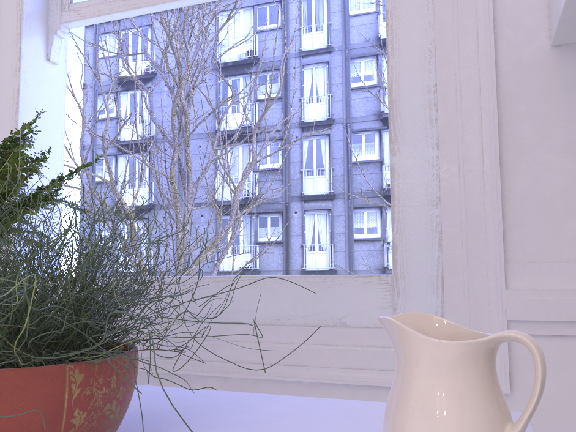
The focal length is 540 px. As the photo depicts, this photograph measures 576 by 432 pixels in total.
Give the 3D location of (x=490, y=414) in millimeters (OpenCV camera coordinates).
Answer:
(163, 160, 436)

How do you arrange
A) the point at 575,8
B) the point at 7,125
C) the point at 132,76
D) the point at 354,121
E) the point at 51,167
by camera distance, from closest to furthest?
the point at 575,8 < the point at 7,125 < the point at 51,167 < the point at 132,76 < the point at 354,121

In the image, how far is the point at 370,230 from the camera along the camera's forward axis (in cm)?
449

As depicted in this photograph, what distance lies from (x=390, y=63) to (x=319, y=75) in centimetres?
371

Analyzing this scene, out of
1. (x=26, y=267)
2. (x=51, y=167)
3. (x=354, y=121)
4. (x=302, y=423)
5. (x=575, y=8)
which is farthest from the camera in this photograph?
(x=354, y=121)

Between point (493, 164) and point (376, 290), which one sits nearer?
point (493, 164)

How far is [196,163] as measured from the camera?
5.10m

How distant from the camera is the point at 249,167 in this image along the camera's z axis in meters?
3.12

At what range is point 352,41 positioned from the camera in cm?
470

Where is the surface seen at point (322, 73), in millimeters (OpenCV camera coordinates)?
(300, -1244, 4765)

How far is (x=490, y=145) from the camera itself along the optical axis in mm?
1043

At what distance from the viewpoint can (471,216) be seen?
1046 millimetres

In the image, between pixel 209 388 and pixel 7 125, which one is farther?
pixel 7 125

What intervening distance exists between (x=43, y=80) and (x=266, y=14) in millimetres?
3724

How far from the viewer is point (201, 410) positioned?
2.50 ft

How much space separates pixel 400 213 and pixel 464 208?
0.44ft

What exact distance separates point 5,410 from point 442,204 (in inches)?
32.9

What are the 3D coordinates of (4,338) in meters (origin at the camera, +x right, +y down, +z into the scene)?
(-0.27, 0.11, 0.51)

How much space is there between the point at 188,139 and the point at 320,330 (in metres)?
2.23

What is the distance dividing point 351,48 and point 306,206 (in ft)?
4.64

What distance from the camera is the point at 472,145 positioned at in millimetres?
1059

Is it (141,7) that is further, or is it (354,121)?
(354,121)

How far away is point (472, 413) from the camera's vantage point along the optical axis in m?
0.43
